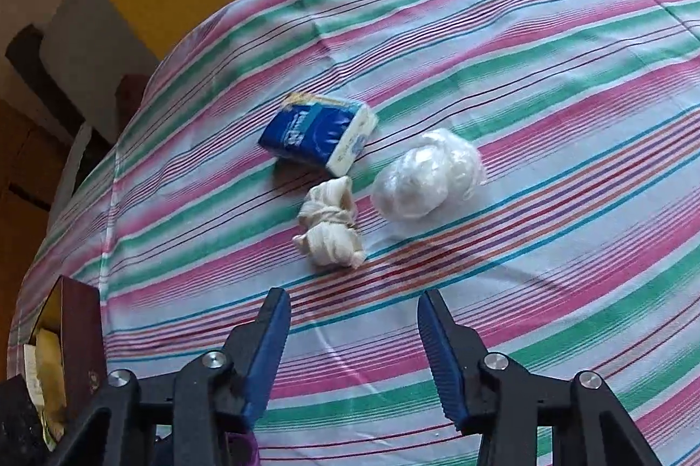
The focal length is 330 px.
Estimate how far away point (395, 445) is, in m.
0.138
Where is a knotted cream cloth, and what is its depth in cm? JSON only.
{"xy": [328, 212], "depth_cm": 18.8}
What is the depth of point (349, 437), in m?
0.149
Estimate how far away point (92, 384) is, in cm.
21.6
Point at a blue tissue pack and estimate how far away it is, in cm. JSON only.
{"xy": [316, 129], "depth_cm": 22.0}
